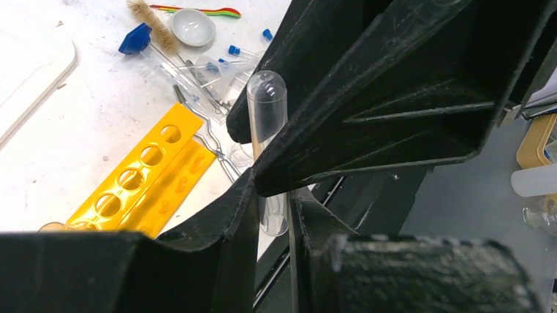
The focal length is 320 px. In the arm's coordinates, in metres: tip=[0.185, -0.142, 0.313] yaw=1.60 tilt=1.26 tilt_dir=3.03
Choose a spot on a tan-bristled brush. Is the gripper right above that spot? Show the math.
Tan-bristled brush: pixel (163, 36)
Spot straight below the gripper: (274, 177)
Offset right in the image ~ -0.069 m
Offset up in the image ~ 0.261 m
Image right, in the arm's axes = (cos(yaw), sin(yaw)) = (cos(1.60), sin(1.60)) = (-0.029, 1.000)
Image up, in the arm's axes = (-sin(yaw), cos(yaw)) = (-1.000, -0.029)
Move = offset right * image right + offset up * image up = -0.069 * (-0.029, 1.000) + 0.261 * (-1.000, -0.029) = (-0.259, -0.077) m
New position = tip + move = (0.185, -0.142) + (-0.259, -0.077) = (-0.074, -0.219) m
Length of the move = sqrt((-0.259)**2 + (-0.077)**2) = 0.270 m
Lined up (within 0.02 m)? 0.270 >= 0.02, so no
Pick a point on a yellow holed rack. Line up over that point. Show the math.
Yellow holed rack: pixel (135, 201)
Spot straight below the gripper: (274, 177)
Offset right in the image ~ -0.067 m
Offset up in the image ~ 0.013 m (measured parallel to the ground, though from here the point appears below the landing spot)
Image right, in the arm's axes = (cos(yaw), sin(yaw)) = (cos(1.60), sin(1.60)) = (-0.029, 1.000)
Image up, in the arm's axes = (-sin(yaw), cos(yaw)) = (-1.000, -0.029)
Move = offset right * image right + offset up * image up = -0.067 * (-0.029, 1.000) + 0.013 * (-1.000, -0.029) = (-0.011, -0.067) m
New position = tip + move = (0.185, -0.142) + (-0.011, -0.067) = (0.174, -0.209) m
Length of the move = sqrt((-0.011)**2 + (-0.067)**2) = 0.068 m
Already lined up (within 0.02 m)? 0.068 >= 0.02, so no
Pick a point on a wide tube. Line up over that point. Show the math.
Wide tube: pixel (267, 89)
Spot straight below the gripper: (274, 177)
Offset right in the image ~ -0.024 m
Offset up in the image ~ 0.014 m
Image right, in the arm's axes = (cos(yaw), sin(yaw)) = (cos(1.60), sin(1.60)) = (-0.029, 1.000)
Image up, in the arm's axes = (-sin(yaw), cos(yaw)) = (-1.000, -0.029)
Move = offset right * image right + offset up * image up = -0.024 * (-0.029, 1.000) + 0.014 * (-1.000, -0.029) = (-0.013, -0.024) m
New position = tip + move = (0.185, -0.142) + (-0.013, -0.024) = (0.172, -0.166) m
Length of the move = sqrt((-0.013)**2 + (-0.024)**2) = 0.027 m
Already lined up (within 0.02 m)? 0.027 >= 0.02, so no
